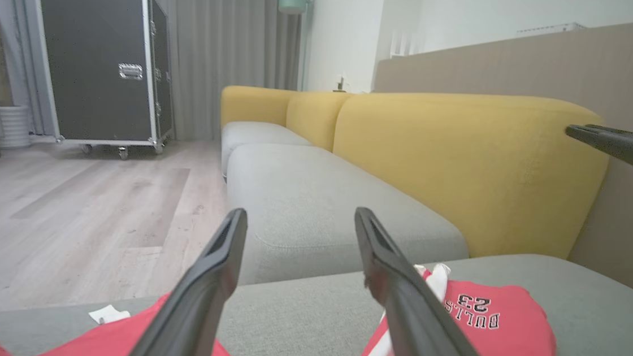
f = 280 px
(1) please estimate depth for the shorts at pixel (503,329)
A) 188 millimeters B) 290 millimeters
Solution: B)
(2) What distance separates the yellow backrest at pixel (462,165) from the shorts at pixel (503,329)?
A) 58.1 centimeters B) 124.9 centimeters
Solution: A)
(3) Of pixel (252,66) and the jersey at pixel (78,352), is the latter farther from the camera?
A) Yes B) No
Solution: B)
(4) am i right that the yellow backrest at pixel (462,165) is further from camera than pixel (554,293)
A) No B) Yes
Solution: B)
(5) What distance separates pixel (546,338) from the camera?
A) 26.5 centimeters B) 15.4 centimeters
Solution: A)
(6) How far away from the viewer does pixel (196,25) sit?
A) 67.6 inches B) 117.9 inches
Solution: B)
